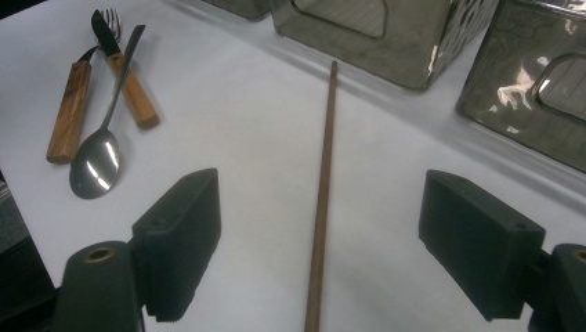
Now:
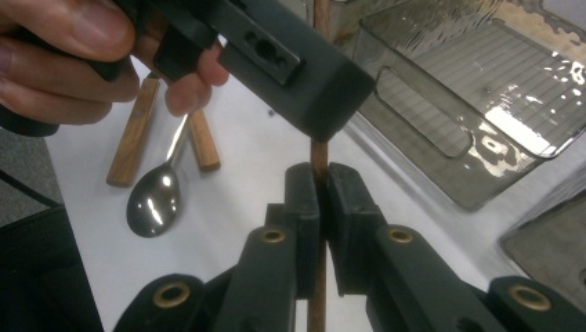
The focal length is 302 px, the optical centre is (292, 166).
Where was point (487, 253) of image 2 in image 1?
[445, 124]
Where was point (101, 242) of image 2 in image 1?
[49, 215]
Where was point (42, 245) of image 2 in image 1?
[30, 265]
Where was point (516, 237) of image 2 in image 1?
[465, 92]
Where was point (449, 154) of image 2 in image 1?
[375, 34]
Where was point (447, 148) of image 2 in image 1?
[372, 30]
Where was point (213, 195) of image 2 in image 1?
[155, 146]
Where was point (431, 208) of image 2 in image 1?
[380, 99]
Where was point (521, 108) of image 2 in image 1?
out of view
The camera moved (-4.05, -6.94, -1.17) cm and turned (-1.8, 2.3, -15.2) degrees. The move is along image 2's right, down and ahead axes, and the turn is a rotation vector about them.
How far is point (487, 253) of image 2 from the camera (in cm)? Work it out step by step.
Match in image 1: (445, 124)
Lens distortion: small
Without the rotation = (445, 124) rotated by (1.8, -2.3, 15.2) degrees = (437, 155)
Parallax in y = 155 - 253 = -98 px
Pixels from centre = 155 - 166 = -11 px
Depth = (focal length × move down - pixels from centre × move ahead) / parallax = (302 × (-6.94) - (-11) × (-1.17)) / (-98) = (-2095.88 - 12.87) / (-98) = -2108.75 / (-98) = 21.5 cm
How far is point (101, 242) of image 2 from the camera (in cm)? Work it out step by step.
Match in image 1: (49, 215)
Lens distortion: small
Without the rotation = (49, 215) rotated by (1.8, -2.3, 15.2) degrees = (25, 138)
Parallax in y = 138 - 242 = -104 px
Pixels from centre = 138 - 166 = -28 px
Depth = (focal length × move down - pixels from centre × move ahead) / parallax = (302 × (-6.94) - (-28) × (-1.17)) / (-104) = (-2095.88 - 32.76) / (-104) = -2128.64 / (-104) = 20.5 cm
